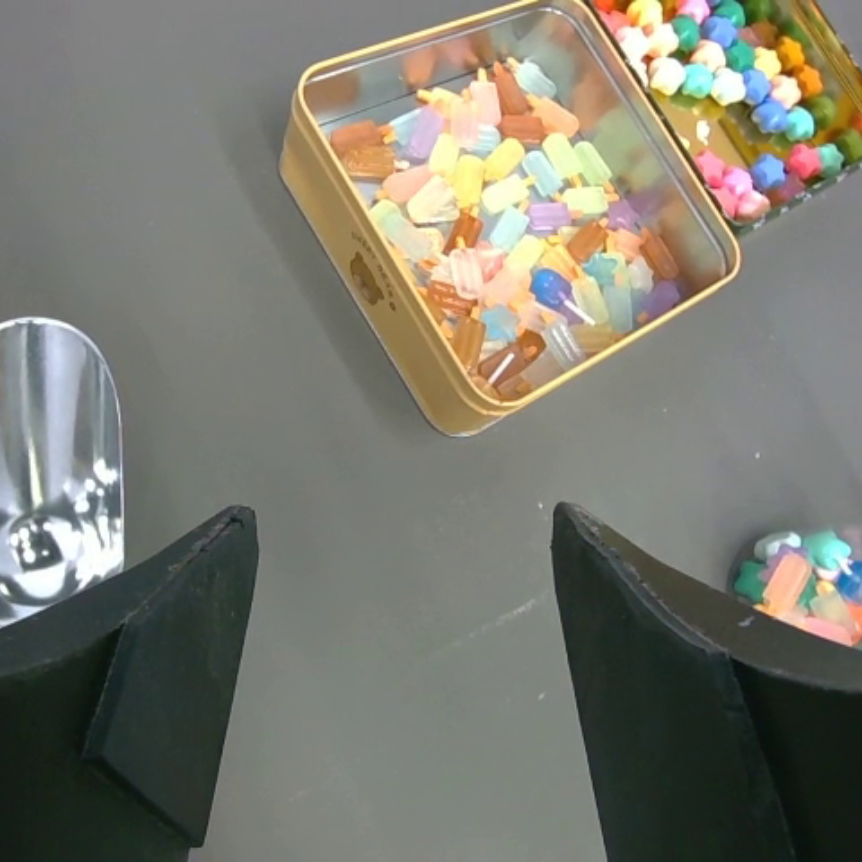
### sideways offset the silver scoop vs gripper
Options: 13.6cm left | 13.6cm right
13.6cm left

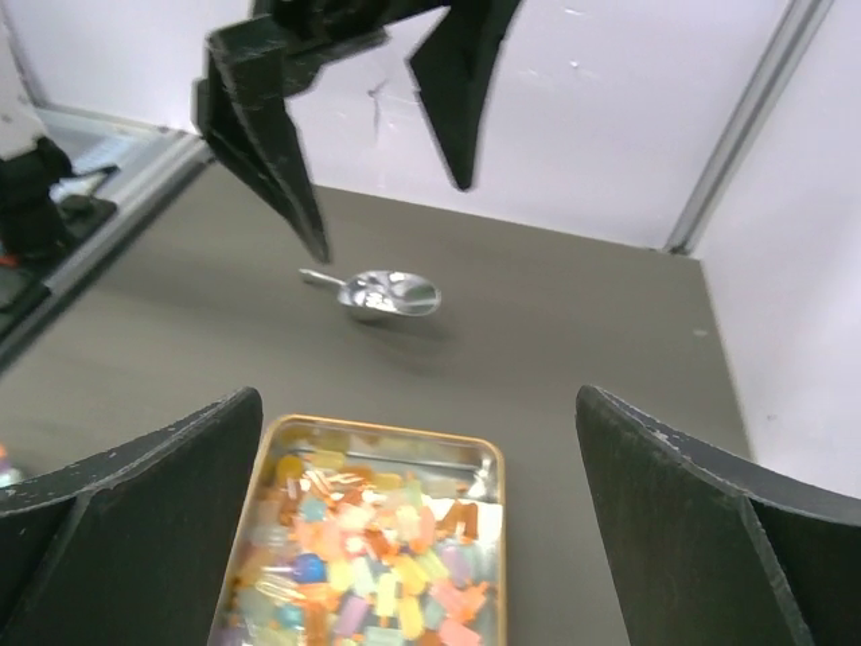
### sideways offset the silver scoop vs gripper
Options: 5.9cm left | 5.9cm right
5.9cm left

